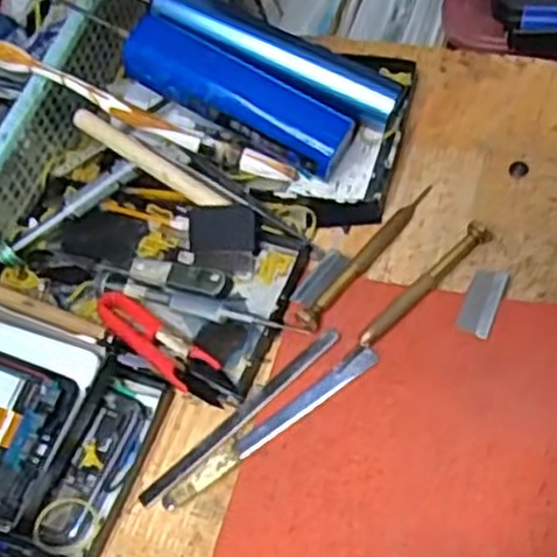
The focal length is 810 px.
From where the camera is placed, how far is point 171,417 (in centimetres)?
44.1

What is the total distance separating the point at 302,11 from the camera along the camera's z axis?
687 millimetres

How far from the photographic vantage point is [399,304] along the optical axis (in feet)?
1.389

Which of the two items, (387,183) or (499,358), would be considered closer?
(499,358)

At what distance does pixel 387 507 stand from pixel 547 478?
77 mm

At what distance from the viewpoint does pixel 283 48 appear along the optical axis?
477 millimetres

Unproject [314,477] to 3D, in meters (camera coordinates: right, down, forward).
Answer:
(0.018, 0.098, 0.398)

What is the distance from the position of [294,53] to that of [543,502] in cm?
28.3

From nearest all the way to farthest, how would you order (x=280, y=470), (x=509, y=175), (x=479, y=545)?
(x=479, y=545), (x=280, y=470), (x=509, y=175)

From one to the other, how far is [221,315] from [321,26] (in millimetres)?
353

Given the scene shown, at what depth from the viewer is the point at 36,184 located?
0.507m

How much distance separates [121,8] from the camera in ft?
1.733

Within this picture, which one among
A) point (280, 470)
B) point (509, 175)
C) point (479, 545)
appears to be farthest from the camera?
point (509, 175)

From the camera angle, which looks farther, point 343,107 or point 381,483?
point 343,107

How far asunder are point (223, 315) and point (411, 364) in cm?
10.4

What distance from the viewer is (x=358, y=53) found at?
1.683ft

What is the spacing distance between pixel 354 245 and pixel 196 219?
9.2cm

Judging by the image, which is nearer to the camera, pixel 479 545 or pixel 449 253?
pixel 479 545

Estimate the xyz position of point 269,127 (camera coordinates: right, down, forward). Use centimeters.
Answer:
(-0.3, -8.3, 46.4)

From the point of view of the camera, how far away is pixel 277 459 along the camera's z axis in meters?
0.406

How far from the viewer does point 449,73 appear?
0.499 m

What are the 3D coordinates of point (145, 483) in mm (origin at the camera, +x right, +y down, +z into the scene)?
(-67, 106, 427)

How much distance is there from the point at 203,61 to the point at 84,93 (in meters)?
0.068
